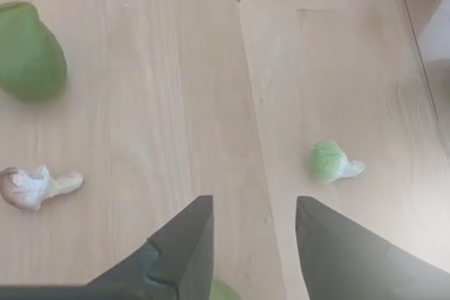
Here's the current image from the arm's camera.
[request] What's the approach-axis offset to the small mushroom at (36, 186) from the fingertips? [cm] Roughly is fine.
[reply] 7
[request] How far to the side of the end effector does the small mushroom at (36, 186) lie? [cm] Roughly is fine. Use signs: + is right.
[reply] -11
